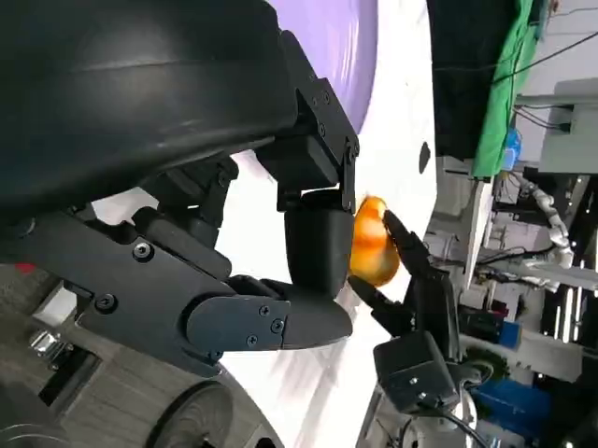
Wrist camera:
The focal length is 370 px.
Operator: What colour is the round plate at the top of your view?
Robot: Light purple
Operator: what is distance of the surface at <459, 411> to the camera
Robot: 31.1 centimetres
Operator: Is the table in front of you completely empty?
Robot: No, there are things on and above the table.
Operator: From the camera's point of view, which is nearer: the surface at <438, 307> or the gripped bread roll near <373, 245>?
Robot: the surface at <438, 307>
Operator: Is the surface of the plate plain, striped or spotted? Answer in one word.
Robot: Plain
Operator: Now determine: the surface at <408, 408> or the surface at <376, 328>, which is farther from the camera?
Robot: the surface at <376, 328>
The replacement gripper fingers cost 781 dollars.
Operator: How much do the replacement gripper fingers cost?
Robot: 781 dollars
